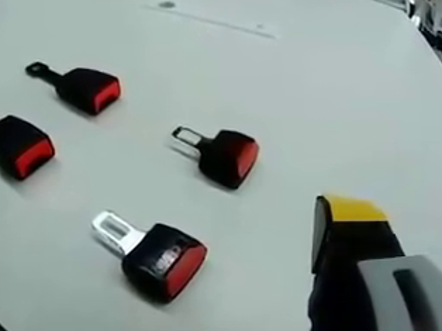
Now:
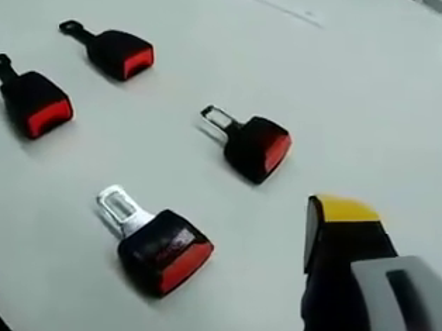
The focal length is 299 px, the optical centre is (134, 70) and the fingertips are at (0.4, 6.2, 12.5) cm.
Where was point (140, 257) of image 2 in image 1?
[143, 268]
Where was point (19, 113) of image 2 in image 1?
[3, 157]
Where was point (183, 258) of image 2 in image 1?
[182, 263]
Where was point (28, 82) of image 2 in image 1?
[8, 126]
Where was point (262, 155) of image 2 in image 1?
[234, 163]
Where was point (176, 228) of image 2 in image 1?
[170, 238]
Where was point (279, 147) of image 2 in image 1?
[248, 154]
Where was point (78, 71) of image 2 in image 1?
[51, 110]
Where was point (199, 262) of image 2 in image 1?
[196, 265]
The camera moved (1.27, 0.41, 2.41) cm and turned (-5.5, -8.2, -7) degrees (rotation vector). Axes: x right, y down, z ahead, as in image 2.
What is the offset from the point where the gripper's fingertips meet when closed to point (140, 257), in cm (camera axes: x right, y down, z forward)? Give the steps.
Match in image 1: (143, 268)
Lens distortion: too large to triangulate
Depth ≈ 16.0 cm
Right of the camera ≈ 0.3 cm
Down from the camera ≈ 11.6 cm
Offset = (right, down, depth) - fingertips = (0.3, 11.6, 16.0) - (0.4, 6.2, 12.5) = (-0.1, 5.4, 3.5) cm
Between the fingers? no
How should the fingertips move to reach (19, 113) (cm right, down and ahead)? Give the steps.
Match in image 1: (3, 157)
Lens distortion: too large to triangulate
Depth ≈ 25.7 cm
Right of the camera ≈ -10.6 cm
Down from the camera ≈ 3.9 cm
Offset = (right, down, depth) - fingertips = (-10.6, 3.9, 25.7) - (0.4, 6.2, 12.5) = (-11.0, -2.3, 13.2) cm
Between the fingers? no
